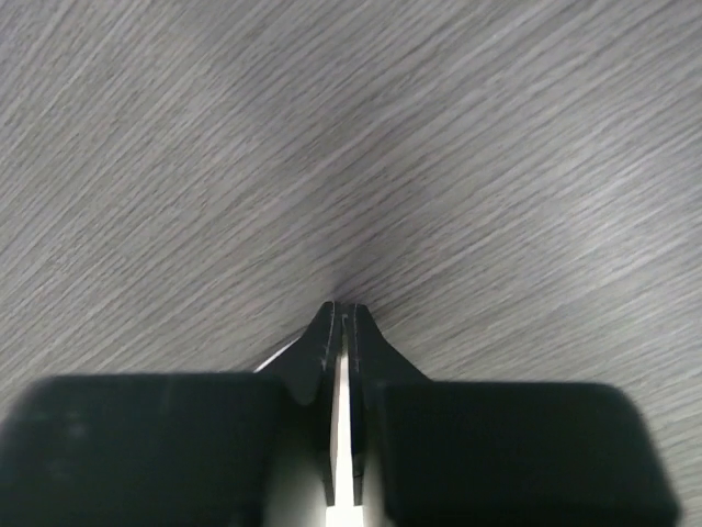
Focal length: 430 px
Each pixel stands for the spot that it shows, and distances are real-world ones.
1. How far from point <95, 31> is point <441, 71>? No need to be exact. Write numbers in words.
twelve centimetres
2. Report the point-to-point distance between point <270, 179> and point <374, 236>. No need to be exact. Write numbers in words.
four centimetres
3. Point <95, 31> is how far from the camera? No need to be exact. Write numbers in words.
fifteen centimetres
